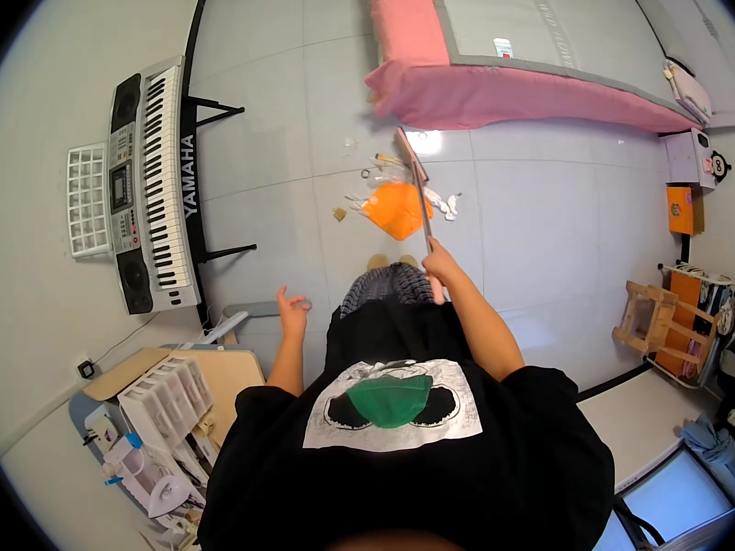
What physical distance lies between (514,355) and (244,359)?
736mm

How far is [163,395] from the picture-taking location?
24.44 inches

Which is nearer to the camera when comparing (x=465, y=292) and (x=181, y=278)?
(x=465, y=292)

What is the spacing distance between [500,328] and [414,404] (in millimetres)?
239

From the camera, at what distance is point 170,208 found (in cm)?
76.3

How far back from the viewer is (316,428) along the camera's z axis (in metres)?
0.240

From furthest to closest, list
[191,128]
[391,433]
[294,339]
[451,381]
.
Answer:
[191,128] → [294,339] → [451,381] → [391,433]

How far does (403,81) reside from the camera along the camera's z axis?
0.886 m

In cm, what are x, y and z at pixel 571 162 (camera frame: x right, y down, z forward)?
(107.2, -59.0, 111.3)

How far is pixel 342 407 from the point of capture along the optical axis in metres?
0.264

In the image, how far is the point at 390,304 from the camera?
24.09 inches

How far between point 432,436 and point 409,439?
2.2 centimetres

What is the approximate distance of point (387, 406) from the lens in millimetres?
261

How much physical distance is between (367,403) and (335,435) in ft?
0.172

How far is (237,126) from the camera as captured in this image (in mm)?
1350

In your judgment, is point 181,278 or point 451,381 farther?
point 181,278

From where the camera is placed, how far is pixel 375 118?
1.167m

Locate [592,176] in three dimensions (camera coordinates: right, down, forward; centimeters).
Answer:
(125.4, -54.7, 112.5)

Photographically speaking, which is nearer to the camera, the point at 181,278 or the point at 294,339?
the point at 294,339

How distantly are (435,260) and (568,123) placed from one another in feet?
4.372

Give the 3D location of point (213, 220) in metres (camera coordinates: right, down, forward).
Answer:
(-0.903, -0.309, 1.442)

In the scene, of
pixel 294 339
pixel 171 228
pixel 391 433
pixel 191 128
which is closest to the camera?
pixel 391 433

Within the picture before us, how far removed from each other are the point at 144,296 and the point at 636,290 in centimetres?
271.5
